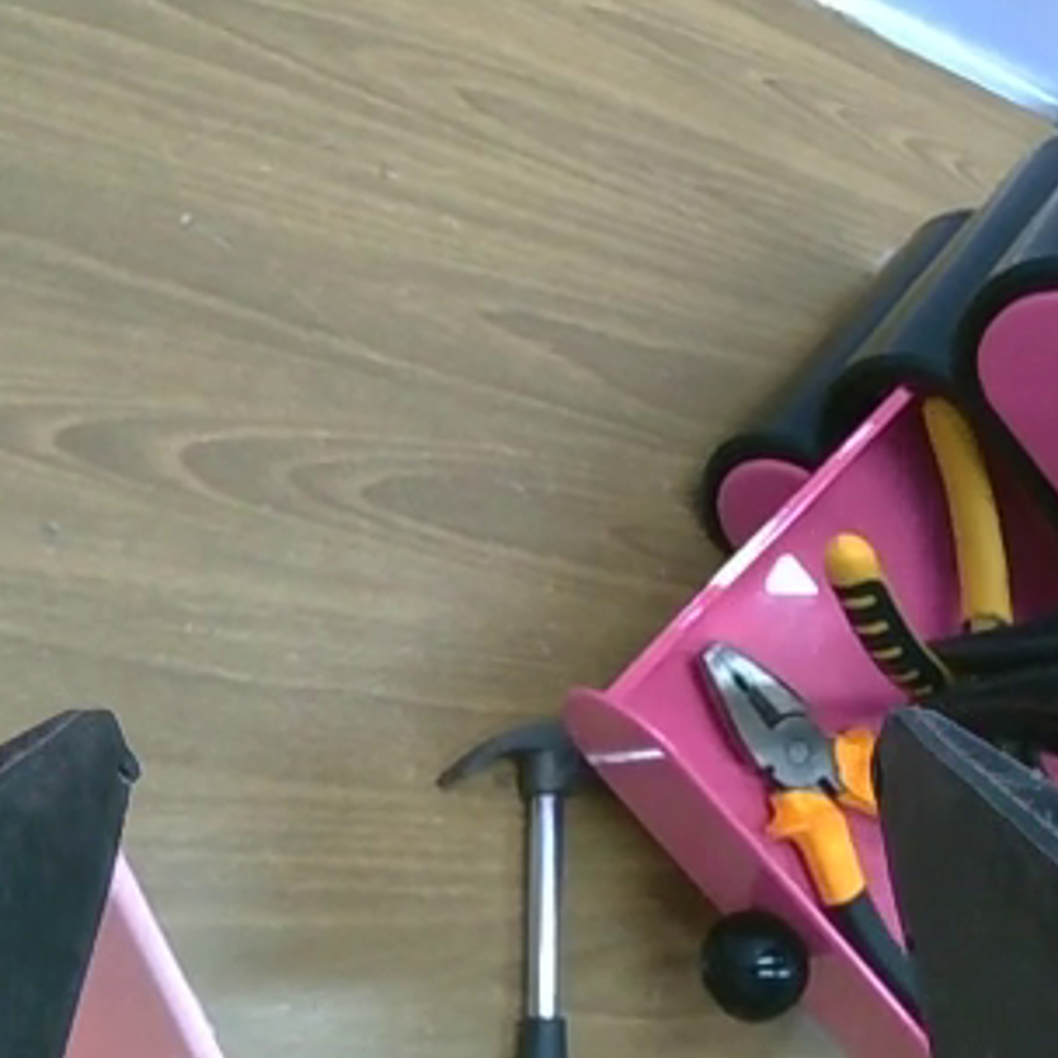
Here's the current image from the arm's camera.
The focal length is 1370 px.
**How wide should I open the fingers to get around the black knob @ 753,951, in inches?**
About 1.1 inches

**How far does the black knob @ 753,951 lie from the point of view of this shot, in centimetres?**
About 37.1 centimetres

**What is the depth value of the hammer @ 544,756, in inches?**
About 16.2 inches

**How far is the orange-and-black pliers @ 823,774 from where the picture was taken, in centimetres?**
About 40.0 centimetres

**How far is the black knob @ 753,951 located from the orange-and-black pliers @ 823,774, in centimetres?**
About 5.8 centimetres

